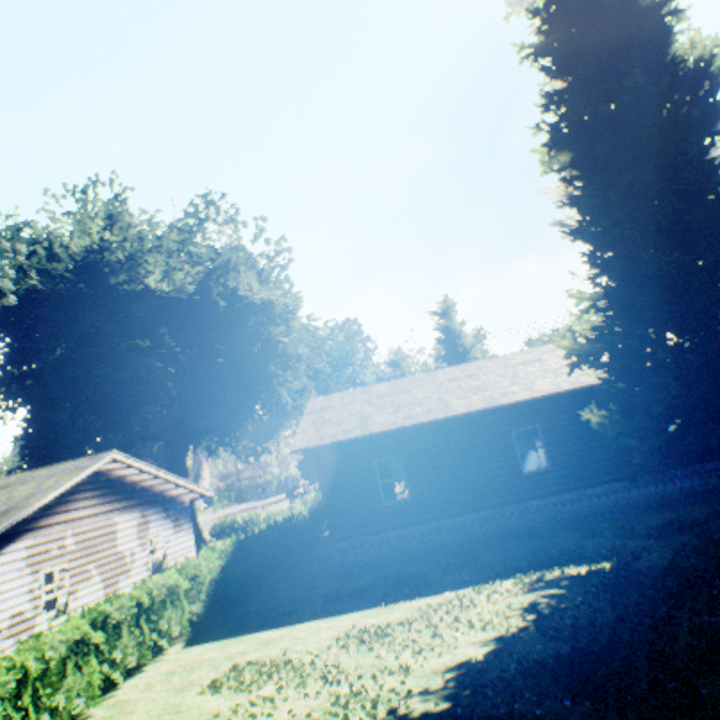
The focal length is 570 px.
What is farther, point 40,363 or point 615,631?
point 40,363

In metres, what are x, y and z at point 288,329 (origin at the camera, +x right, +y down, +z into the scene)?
(-4.46, -2.04, 35.91)

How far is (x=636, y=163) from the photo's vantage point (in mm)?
16061

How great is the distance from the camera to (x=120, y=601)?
1446 centimetres

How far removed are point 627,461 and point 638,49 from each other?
1353 centimetres

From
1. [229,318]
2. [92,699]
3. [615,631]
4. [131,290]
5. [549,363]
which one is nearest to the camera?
[615,631]

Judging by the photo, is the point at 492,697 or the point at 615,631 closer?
the point at 492,697

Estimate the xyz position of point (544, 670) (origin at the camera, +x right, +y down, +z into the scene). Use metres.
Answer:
(3.00, 4.99, 9.73)

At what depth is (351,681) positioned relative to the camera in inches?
436

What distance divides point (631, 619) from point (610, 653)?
163 centimetres

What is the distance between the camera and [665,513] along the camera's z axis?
1889 cm

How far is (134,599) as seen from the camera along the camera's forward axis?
48.8 ft

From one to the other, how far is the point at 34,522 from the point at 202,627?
5867 mm

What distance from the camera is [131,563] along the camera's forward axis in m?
21.1

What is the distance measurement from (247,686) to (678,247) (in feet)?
52.2

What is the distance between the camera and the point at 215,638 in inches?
641

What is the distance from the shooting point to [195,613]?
18.5 m

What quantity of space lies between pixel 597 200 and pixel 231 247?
23776mm

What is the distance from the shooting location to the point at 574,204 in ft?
62.2

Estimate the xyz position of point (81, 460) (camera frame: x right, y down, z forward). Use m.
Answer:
(-9.78, 3.43, 20.58)

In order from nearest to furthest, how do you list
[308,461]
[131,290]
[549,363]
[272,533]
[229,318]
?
[549,363] < [272,533] < [131,290] < [229,318] < [308,461]

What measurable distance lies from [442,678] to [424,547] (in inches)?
405

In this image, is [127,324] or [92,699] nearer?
[92,699]
